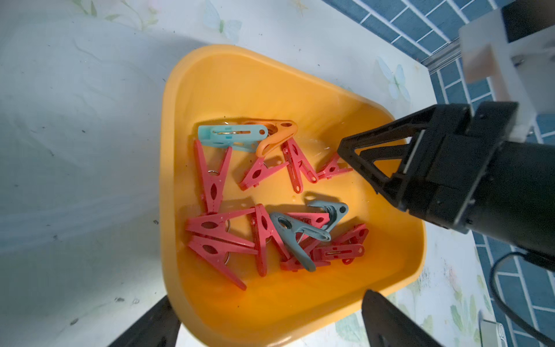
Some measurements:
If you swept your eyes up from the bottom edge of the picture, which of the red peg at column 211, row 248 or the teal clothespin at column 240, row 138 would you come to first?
The red peg
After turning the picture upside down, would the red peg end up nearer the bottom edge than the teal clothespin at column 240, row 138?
No
